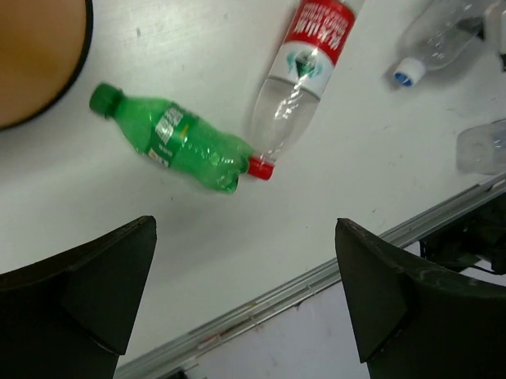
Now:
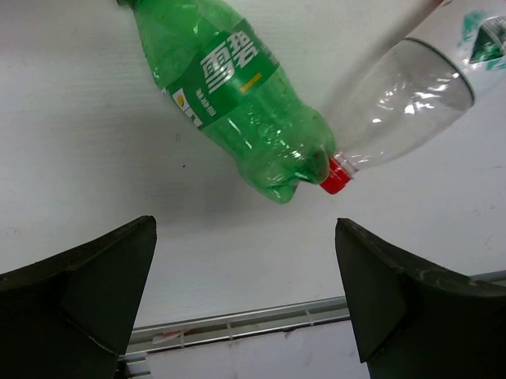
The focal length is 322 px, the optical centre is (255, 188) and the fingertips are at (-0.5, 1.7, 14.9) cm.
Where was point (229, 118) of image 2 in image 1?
[181, 154]
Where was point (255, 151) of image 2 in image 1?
[203, 167]
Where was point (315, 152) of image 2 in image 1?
[238, 155]
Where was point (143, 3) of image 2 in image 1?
[118, 113]
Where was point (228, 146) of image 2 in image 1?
[187, 170]
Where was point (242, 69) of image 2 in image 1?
[177, 126]
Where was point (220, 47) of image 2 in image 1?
[162, 120]
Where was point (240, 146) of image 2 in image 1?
[193, 167]
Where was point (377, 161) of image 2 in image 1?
[283, 150]
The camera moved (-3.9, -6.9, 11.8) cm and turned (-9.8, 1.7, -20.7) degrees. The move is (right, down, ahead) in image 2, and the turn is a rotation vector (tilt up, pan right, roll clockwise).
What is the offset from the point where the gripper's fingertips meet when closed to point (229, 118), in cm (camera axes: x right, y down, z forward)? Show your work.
Same point in image 1: (181, 154)
Lens distortion: small
Without the rotation = (181, 154) rotated by (9.8, -1.7, 20.7) degrees = (196, 70)
Shift in y = 70 - 118 = -48 px
Pixels from centre = 70 - 188 = -118 px
Depth = (focal length * move down - pixels from centre * move ahead) / shift = (322 * (-6.9) - (-118) * 11.8) / (-48) = (-2221.8 - (-1392.4)) / (-48) = -829.4 / (-48) = 17.3 cm
Right of the camera = (x - centre x) * depth / focal length = (229 - 255) * 17.3 / 322 = -1.4 cm
Down from the camera = (y - centre y) * depth / focal length = (118 - 188) * 17.3 / 322 = -3.8 cm
From the fingertips = (right, down, depth) - fingertips = (-1.4, -3.8, 17.3) - (-0.5, 1.7, 14.9) = (-0.9, -5.5, 2.4) cm
Would the fingertips close on that exact spot? no
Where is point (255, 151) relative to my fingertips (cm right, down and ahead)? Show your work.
Same point in image 1: (203, 167)
Lens distortion: small
Without the rotation = (203, 167) rotated by (9.8, -1.7, 20.7) degrees = (213, 92)
Shift in y = 92 - 151 = -59 px
Pixels from centre = 92 - 188 = -96 px
Depth = (focal length * move down - pixels from centre * move ahead) / shift = (322 * (-6.9) - (-96) * 11.8) / (-59) = (-2221.8 - (-1132.8)) / (-59) = -1089 / (-59) = 18.5 cm
Right of the camera = (x - centre x) * depth / focal length = (255 - 255) * 18.5 / 322 = 0.0 cm
Down from the camera = (y - centre y) * depth / focal length = (151 - 188) * 18.5 / 322 = -2.1 cm
From the fingertips = (right, down, depth) - fingertips = (0.0, -2.1, 18.5) - (-0.5, 1.7, 14.9) = (0.5, -3.8, 3.6) cm
Would the fingertips close on that exact spot? no
